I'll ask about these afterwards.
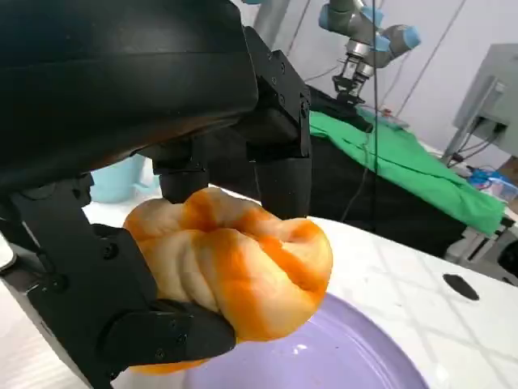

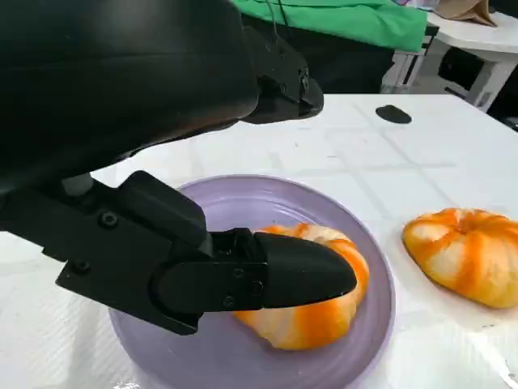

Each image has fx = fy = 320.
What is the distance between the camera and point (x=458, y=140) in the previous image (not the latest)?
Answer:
It's roughly 124.0 cm from the lens.
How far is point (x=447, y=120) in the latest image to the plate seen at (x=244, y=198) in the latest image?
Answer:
Straight line: 42.4 cm.
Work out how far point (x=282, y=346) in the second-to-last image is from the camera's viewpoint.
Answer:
Point (x=282, y=346) in the second-to-last image sits about 27.2 cm away.
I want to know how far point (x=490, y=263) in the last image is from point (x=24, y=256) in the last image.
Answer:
roughly 36.1 cm
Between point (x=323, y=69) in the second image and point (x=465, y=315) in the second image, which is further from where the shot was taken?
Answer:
point (x=323, y=69) in the second image
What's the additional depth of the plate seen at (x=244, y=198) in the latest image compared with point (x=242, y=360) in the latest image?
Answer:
Close to 10.4 cm.
